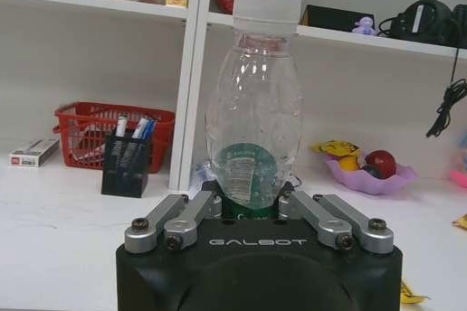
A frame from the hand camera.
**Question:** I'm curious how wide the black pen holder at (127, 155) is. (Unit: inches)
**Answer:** It's about 3.0 inches across.

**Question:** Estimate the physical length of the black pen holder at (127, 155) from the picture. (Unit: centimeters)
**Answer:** Best guess, 11.0 centimeters.

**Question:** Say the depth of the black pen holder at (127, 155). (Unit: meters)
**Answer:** Looks like 0.617 meters.

